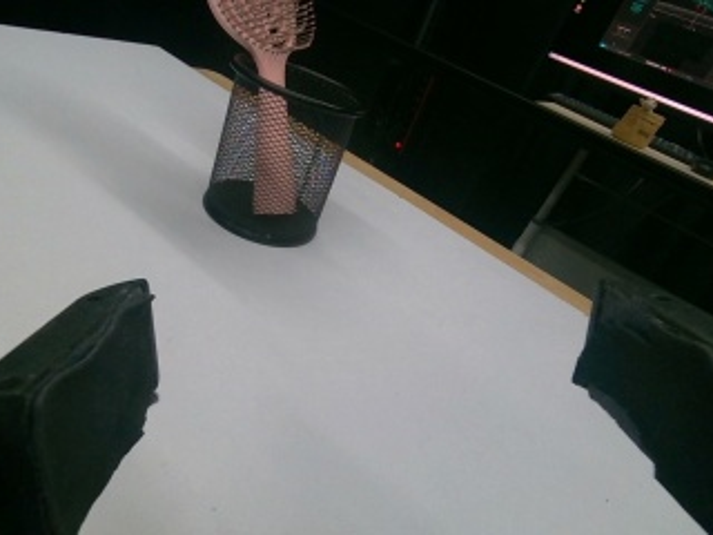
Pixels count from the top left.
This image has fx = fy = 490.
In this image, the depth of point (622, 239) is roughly 1.602 m.
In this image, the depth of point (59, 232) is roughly 0.247 m.
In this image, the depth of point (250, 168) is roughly 0.295 m.
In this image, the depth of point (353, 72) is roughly 1.619 m.
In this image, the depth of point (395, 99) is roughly 1.774 m.
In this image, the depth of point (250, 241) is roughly 0.313 m.
